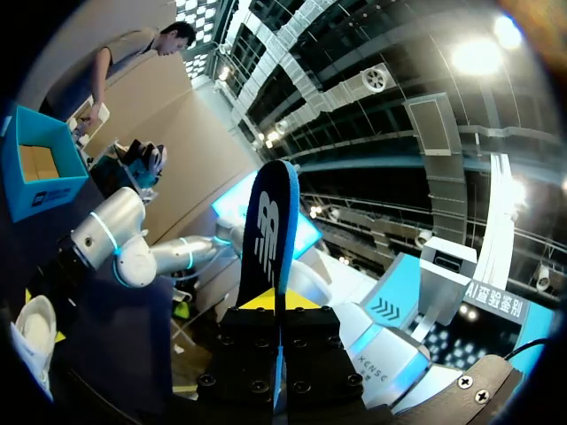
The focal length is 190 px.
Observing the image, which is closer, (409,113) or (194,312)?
(194,312)

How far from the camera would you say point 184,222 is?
200.4 cm

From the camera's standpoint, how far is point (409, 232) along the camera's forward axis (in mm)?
4706

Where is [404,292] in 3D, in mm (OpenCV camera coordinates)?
(1369, 845, 1648)

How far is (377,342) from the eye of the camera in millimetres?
322

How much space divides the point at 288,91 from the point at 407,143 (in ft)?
11.502

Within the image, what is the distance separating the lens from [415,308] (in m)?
1.416

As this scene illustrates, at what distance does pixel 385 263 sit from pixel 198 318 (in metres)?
6.297

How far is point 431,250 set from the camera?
385 mm

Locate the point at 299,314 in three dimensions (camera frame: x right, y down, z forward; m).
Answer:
(0.009, 0.047, 0.081)

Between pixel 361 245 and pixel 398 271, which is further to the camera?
pixel 361 245

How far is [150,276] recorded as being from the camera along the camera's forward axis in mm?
299

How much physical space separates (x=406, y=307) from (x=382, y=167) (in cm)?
383.8

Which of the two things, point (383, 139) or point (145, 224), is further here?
point (383, 139)

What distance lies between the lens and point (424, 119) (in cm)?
261.1

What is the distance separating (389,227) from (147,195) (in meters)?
6.110

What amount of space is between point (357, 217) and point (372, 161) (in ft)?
7.910

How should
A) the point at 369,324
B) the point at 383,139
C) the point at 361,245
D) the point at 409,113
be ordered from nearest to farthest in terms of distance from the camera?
1. the point at 369,324
2. the point at 409,113
3. the point at 383,139
4. the point at 361,245

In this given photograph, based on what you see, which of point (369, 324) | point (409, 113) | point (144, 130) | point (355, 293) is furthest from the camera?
point (409, 113)

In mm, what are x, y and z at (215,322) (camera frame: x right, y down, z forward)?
(-849, 1357, 2028)

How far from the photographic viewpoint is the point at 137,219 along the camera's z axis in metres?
0.314

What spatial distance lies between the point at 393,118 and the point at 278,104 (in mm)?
3544

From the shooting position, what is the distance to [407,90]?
2466mm
